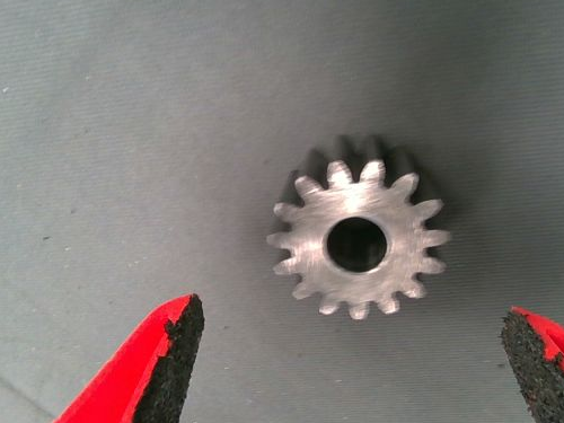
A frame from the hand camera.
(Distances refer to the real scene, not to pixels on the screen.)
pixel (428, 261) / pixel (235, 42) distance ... 3 in.
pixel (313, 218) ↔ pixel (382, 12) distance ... 2 in.
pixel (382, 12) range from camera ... 4 in.
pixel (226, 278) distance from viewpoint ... 6 in.
